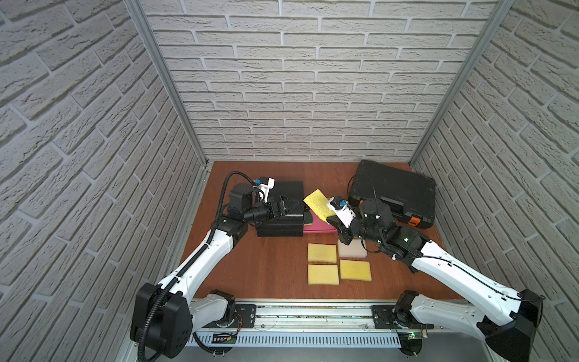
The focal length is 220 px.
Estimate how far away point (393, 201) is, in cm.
98.4
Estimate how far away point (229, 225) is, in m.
0.585
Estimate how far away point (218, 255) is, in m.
0.524
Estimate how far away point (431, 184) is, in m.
1.043
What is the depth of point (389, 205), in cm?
99.0
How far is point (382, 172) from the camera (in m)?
1.102
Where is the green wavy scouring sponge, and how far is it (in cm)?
(308, 220), 96.1 cm
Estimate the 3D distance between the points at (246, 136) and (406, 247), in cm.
92.6
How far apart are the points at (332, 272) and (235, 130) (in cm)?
81.4
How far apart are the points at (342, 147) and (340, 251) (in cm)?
57.9
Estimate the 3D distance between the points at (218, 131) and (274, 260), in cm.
70.1
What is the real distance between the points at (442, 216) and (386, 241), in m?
0.660
